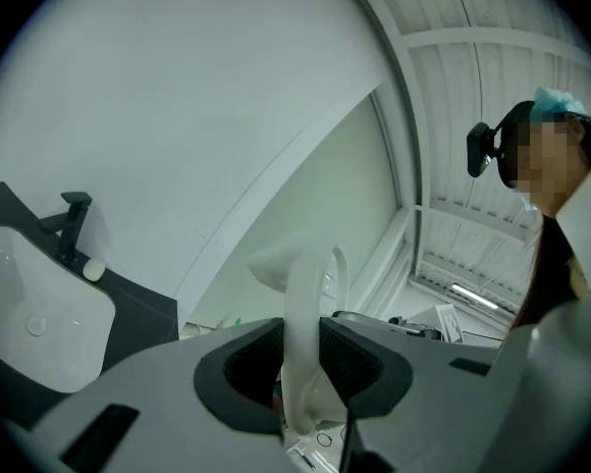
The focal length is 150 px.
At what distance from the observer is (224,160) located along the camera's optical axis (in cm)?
44.1

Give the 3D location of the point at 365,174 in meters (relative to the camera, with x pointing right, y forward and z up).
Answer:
(0.585, 1.190, 0.528)

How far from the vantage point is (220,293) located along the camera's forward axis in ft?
2.420

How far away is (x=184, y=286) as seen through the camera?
0.467m

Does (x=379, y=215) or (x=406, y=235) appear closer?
(x=379, y=215)

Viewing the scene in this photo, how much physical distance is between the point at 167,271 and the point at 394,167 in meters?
2.032

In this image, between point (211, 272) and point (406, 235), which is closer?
point (211, 272)

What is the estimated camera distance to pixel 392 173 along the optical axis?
1.520 m

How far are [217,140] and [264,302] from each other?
0.910 metres

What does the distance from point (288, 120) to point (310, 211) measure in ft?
1.733

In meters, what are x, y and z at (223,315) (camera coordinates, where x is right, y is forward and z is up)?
(-0.424, 0.790, -0.458)

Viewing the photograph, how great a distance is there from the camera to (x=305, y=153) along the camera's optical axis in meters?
0.600

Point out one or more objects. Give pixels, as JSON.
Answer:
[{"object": "soap dish", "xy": [307, 340]}]

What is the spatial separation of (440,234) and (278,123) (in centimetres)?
310.1

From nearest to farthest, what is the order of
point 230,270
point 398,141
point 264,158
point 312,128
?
point 264,158, point 312,128, point 230,270, point 398,141

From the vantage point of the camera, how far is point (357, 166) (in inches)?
43.03

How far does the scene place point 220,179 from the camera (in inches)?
17.82

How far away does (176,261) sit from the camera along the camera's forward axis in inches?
17.09
